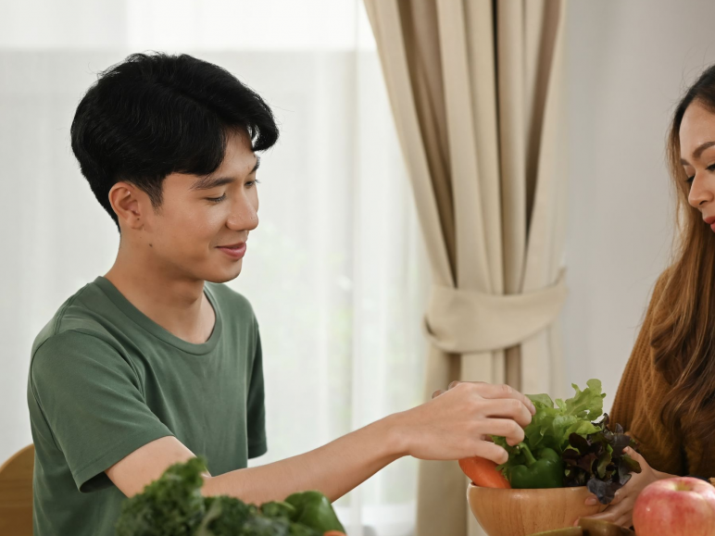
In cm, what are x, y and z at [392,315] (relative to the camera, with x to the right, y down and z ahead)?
(10, 14, 292)

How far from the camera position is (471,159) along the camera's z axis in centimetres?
281

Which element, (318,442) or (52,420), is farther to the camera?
(318,442)

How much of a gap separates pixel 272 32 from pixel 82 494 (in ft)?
5.23

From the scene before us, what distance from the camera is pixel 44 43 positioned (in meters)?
2.80

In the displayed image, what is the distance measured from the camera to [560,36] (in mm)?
2848

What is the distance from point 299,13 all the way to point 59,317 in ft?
4.89

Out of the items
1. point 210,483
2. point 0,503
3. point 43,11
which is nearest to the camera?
point 210,483

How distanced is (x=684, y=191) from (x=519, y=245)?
3.29ft

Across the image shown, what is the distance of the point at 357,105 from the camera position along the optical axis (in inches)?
113

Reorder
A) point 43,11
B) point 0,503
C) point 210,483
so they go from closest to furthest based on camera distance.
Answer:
point 210,483 → point 0,503 → point 43,11

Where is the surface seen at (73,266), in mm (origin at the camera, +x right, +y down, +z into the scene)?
(-779, -5, 2814)

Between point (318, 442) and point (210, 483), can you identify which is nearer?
point (210, 483)

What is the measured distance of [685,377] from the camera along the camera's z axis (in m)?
1.74

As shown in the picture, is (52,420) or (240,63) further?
(240,63)

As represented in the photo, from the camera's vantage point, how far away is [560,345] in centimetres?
291

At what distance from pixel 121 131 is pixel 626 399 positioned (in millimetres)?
1053

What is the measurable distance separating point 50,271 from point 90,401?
140cm

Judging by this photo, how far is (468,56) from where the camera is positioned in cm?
287

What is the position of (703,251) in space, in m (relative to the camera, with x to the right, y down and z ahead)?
(0.65, -0.03, 1.85)

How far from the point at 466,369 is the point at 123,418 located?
4.91ft

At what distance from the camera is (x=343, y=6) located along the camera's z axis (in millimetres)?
2886

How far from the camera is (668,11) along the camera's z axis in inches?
120
